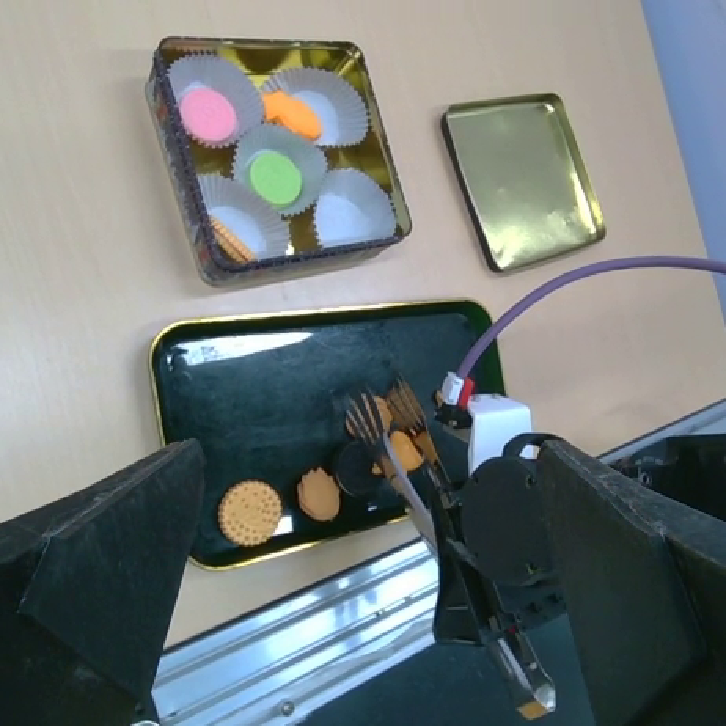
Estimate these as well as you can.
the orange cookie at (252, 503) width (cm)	4.6
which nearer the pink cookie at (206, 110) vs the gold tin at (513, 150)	pink cookie
